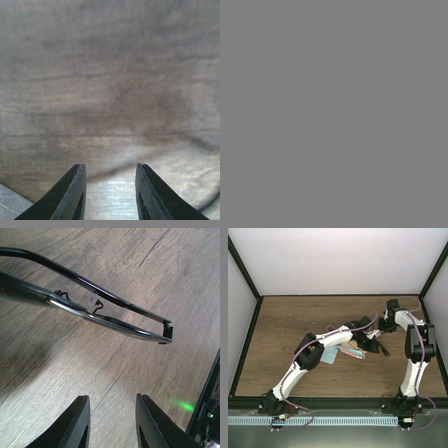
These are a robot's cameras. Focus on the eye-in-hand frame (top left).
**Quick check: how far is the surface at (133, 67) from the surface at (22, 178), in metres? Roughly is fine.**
0.12 metres or so.

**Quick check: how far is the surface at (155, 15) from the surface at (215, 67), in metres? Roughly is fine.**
0.04 metres or so.

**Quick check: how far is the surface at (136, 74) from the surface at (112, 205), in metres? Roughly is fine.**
0.09 metres or so.

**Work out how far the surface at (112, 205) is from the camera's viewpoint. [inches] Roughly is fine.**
Somewhere near 5 inches.

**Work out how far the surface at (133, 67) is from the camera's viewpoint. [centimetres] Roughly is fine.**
Close to 11 centimetres.

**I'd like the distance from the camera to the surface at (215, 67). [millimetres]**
Somewhere near 98 millimetres.

